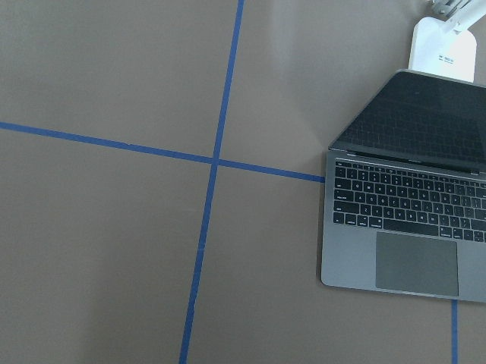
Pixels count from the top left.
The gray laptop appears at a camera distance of 55.9 cm.
